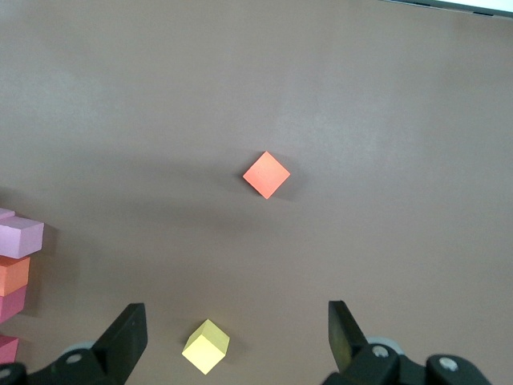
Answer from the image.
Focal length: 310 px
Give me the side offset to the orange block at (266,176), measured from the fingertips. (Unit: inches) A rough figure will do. 1 inch right
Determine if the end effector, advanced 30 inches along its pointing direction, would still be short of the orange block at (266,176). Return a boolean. false
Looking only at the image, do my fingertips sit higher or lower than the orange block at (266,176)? lower
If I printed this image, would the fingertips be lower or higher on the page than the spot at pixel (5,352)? higher
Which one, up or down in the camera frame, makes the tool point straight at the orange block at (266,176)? up
